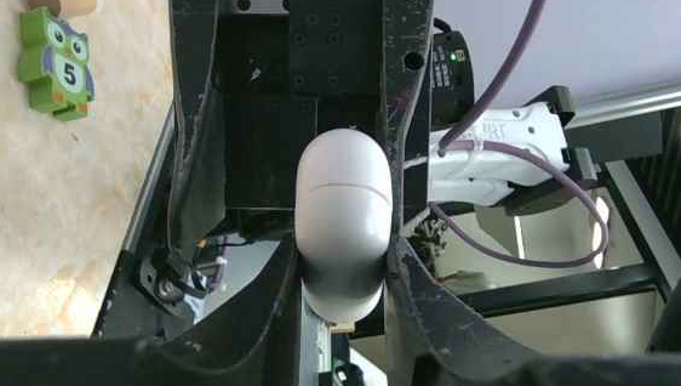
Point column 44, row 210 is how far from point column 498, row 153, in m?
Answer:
0.34
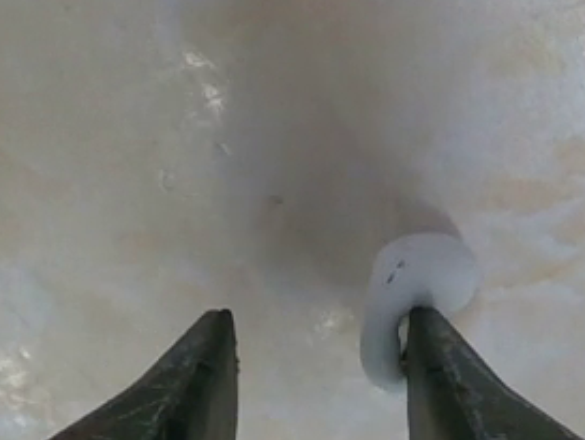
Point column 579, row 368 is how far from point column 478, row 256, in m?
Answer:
0.03
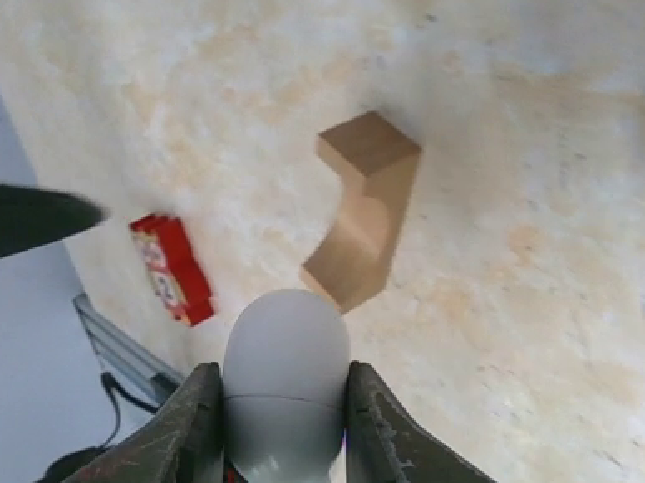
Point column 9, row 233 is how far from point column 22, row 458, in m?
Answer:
0.72
